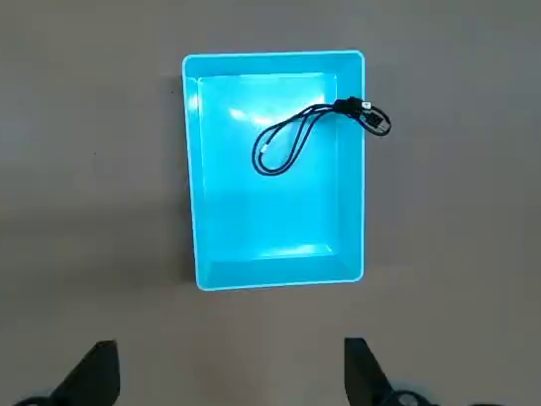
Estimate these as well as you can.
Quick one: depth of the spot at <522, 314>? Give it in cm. 70.2
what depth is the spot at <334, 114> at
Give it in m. 0.614
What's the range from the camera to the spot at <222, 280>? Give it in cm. 56.0
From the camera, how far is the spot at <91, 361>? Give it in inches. 4.8
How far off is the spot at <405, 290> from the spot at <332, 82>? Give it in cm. 37.3
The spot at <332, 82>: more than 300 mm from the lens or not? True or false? True
